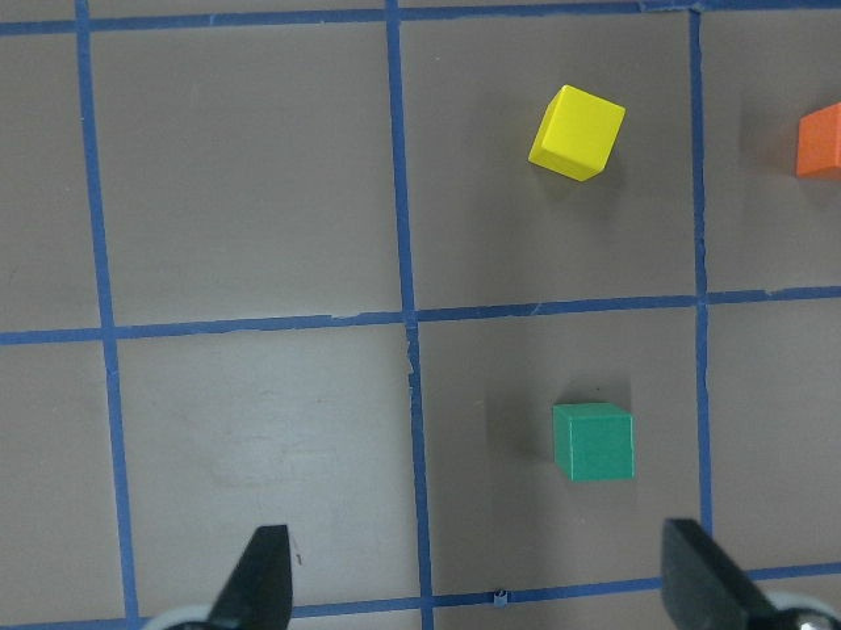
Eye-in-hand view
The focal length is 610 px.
* **the yellow cube located at column 580, row 127 lateral offset from jaws:** Right 98 millimetres.
* **the green cube located at column 594, row 432 left-right relation to gripper:** Right.
* **up/down move to align with the yellow cube located at column 580, row 127 (tool frame):** Up 162 millimetres.
* **the green cube located at column 594, row 432 along-axis offset from the jaw tips:** 290 millimetres.
* **the yellow cube located at column 580, row 127 z-depth:** 442 millimetres.
